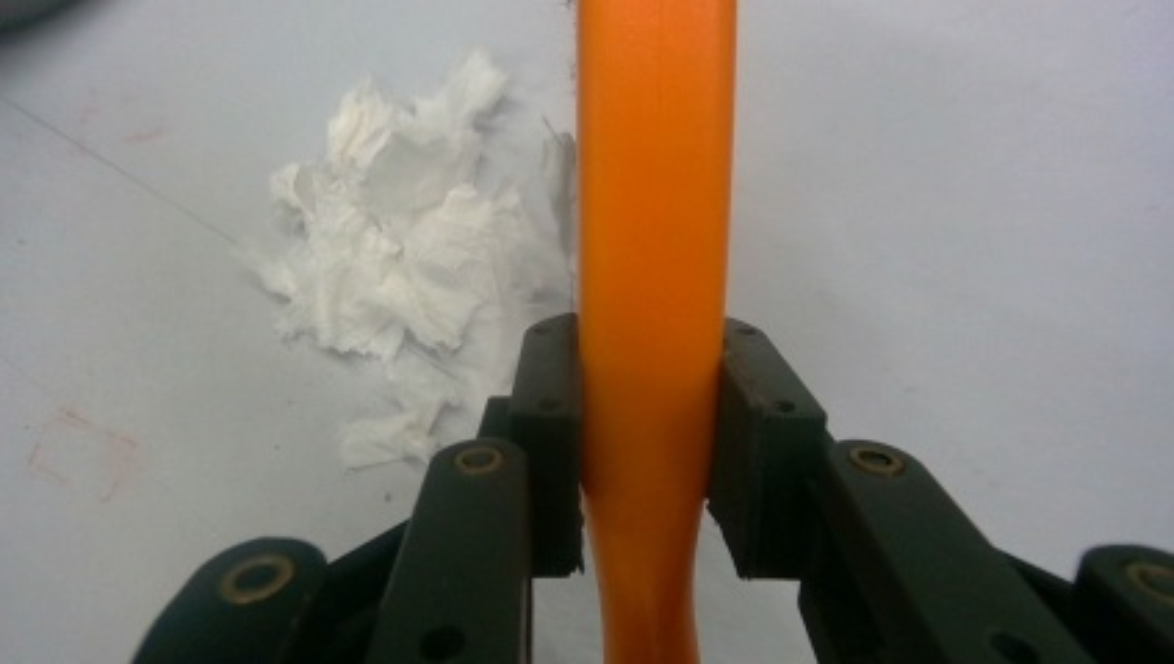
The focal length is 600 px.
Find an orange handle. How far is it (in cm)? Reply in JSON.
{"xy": [654, 42], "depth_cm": 7.9}
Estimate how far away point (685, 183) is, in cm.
8.3
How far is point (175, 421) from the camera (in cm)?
23.1
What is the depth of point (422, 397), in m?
0.21
